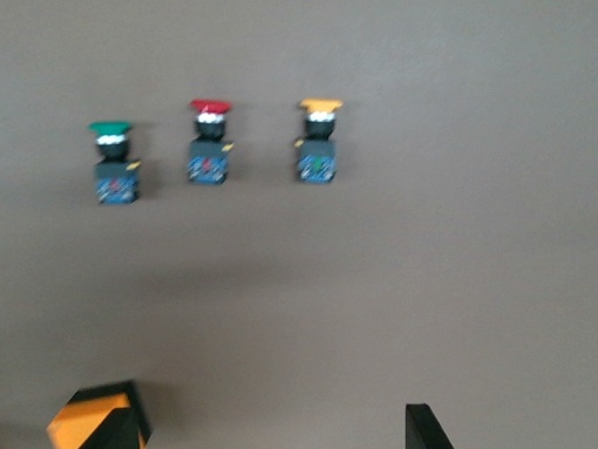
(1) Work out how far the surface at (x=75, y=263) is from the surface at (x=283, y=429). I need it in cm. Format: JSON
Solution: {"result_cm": 30.9}
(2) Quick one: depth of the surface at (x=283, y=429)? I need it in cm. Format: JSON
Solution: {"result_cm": 53.8}
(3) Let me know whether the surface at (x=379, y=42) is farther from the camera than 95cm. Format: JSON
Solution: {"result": false}
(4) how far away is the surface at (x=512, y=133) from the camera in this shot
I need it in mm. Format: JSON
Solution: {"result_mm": 460}
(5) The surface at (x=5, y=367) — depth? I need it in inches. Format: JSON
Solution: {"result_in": 20.4}
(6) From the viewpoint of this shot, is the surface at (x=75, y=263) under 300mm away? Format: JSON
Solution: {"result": false}
